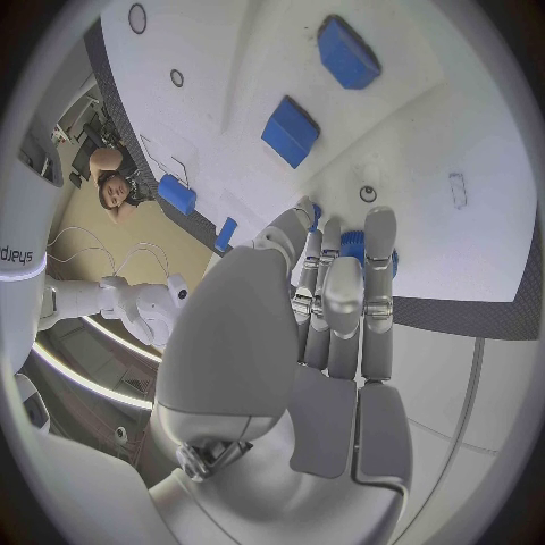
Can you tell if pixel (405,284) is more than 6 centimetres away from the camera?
Yes.
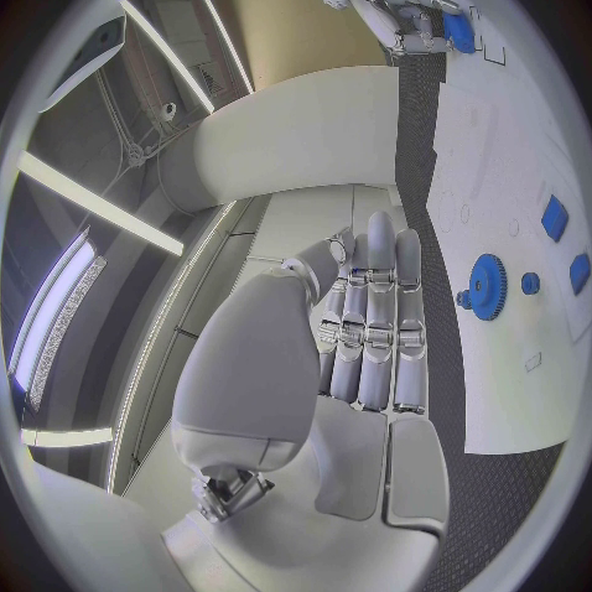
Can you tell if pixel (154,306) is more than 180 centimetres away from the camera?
No.
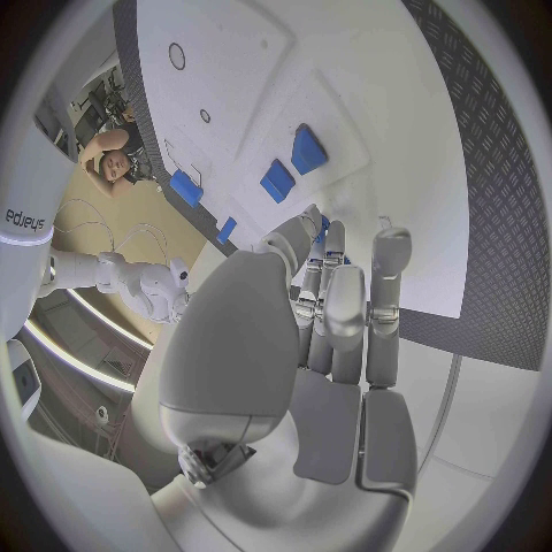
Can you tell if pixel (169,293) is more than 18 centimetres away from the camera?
Yes.
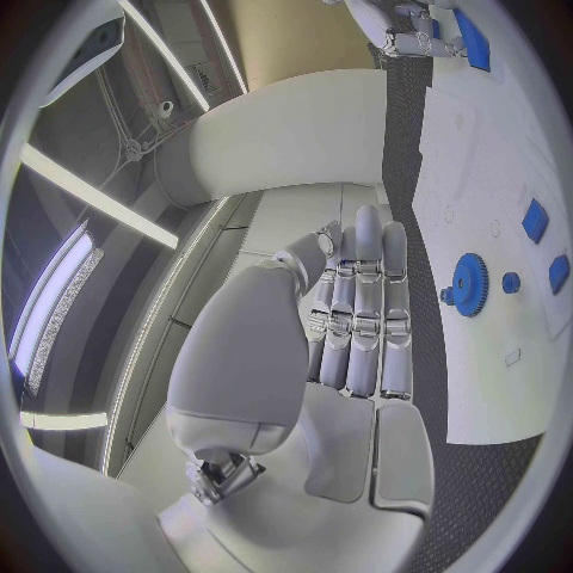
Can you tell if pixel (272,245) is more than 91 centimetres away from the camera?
Yes.
